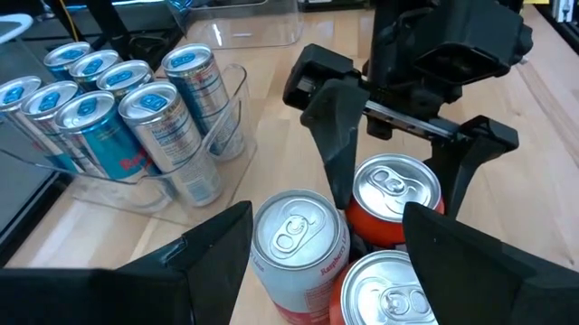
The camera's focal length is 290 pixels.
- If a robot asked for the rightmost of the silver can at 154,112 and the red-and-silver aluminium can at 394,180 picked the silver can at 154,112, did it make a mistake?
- Yes.
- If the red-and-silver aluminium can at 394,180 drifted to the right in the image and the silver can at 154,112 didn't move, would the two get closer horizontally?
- No.
